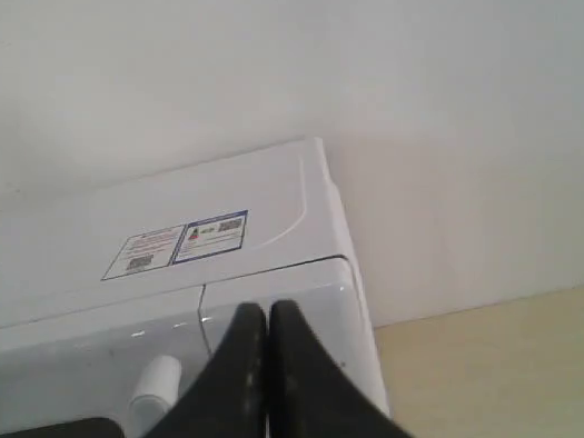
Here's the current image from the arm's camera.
Which of these two is further from the camera: the spot at column 185, row 365, the white wall seen at column 248, row 51? white wall seen at column 248, row 51
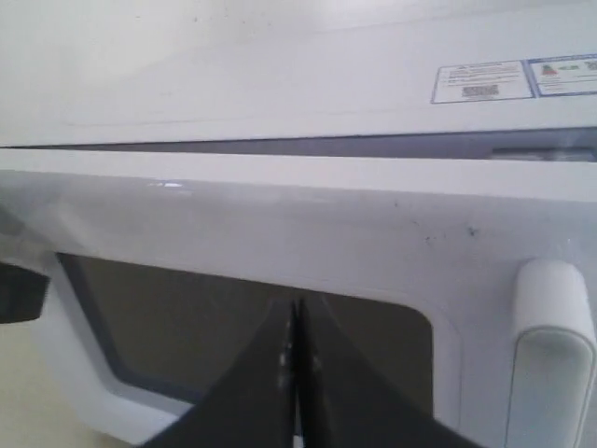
Which of these two is further from the camera: the spot at column 267, row 357, the spot at column 86, row 378? spot at column 86, row 378
